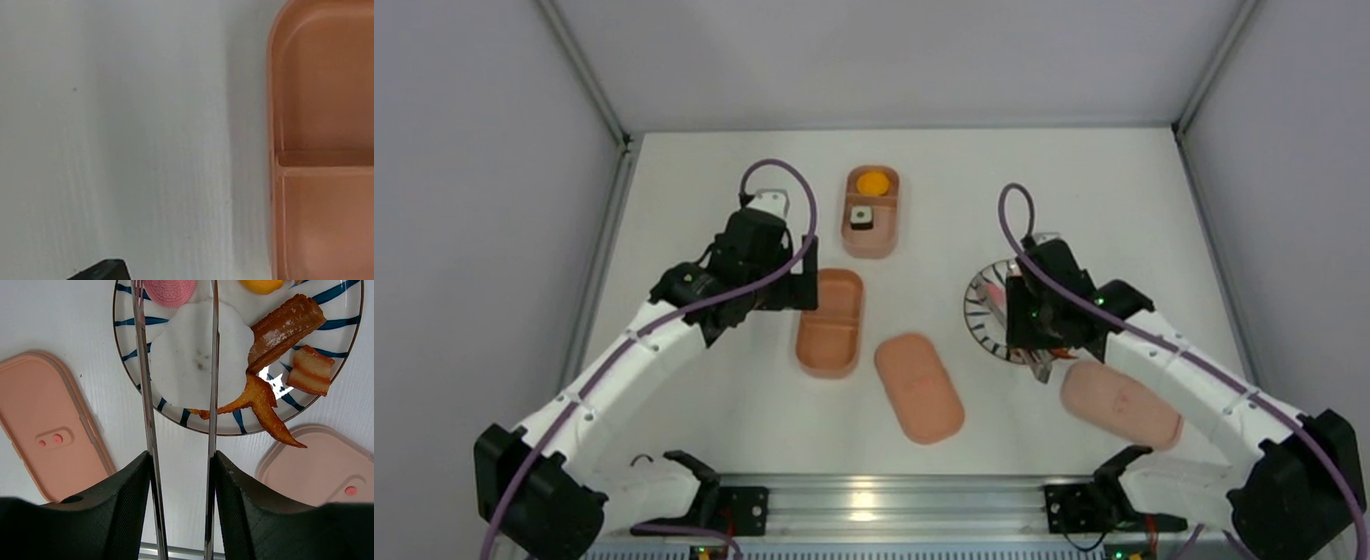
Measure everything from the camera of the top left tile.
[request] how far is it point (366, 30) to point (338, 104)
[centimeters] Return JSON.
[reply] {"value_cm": 4.3}
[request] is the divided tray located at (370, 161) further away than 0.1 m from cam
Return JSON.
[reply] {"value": true}
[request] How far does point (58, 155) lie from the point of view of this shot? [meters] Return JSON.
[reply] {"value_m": 0.314}
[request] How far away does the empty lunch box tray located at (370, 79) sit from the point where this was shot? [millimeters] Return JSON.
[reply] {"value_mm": 291}
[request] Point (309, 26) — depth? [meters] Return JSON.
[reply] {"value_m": 0.294}
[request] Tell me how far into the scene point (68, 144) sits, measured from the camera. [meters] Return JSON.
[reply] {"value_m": 0.313}
